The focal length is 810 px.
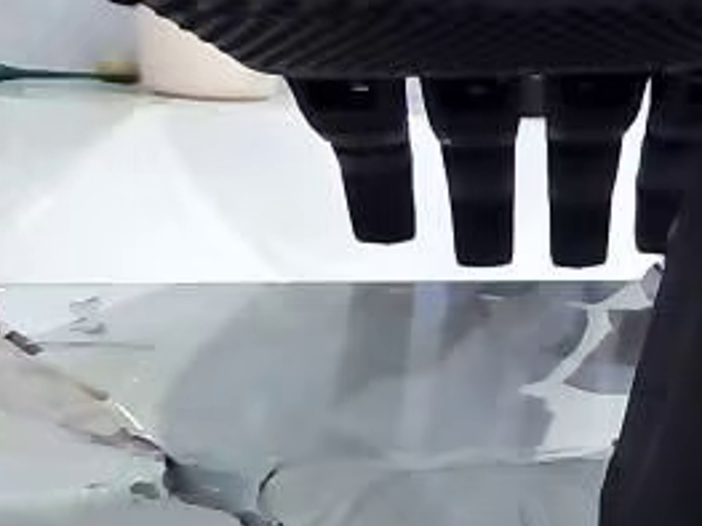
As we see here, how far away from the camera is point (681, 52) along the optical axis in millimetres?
68

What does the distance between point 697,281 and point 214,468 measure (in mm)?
80

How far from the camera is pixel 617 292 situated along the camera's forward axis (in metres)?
0.17

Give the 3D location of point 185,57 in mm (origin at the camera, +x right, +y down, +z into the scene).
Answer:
(-86, -112, 494)

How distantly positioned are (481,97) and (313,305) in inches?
2.55

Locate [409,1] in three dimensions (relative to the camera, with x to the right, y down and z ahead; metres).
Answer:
(0.005, -0.020, 0.065)

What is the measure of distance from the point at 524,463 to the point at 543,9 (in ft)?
0.23

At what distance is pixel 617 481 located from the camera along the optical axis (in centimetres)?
6.4

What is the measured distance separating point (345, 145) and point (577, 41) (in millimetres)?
65

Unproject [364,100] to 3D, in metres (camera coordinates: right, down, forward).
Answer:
(0.002, -0.023, 0.122)

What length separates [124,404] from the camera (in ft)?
0.43

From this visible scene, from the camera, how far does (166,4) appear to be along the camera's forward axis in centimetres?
7.3

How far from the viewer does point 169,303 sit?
0.557 ft

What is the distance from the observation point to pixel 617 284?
171mm

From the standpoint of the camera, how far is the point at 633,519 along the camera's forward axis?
56mm

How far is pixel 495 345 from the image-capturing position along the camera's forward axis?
14.5 cm
